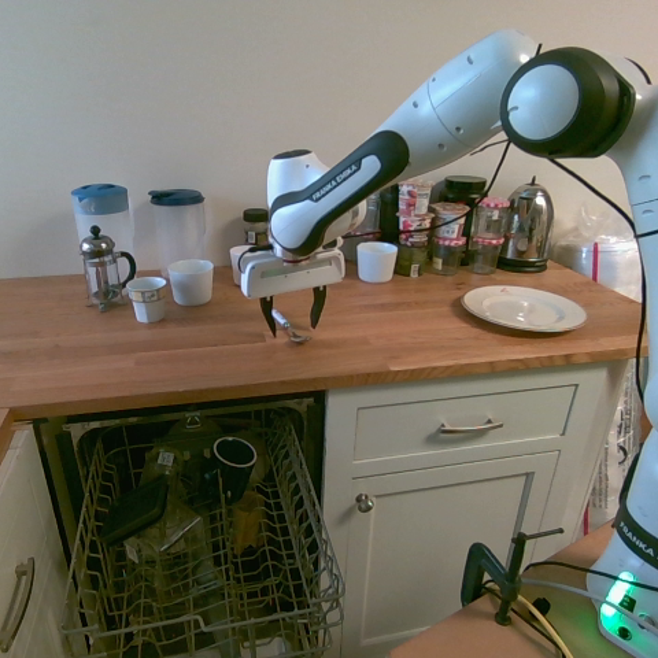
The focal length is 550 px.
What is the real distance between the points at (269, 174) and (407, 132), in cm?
28.6
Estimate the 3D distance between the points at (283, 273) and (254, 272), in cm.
5.7
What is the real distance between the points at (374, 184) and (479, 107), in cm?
15.2
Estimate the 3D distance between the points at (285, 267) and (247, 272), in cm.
7.4
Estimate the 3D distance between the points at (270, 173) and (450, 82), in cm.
34.2
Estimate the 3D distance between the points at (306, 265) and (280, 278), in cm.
5.5
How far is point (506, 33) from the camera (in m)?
0.62
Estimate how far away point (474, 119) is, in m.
0.66
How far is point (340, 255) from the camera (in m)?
1.02
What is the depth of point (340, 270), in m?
1.04
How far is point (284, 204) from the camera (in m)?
0.82
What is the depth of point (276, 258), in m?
0.99
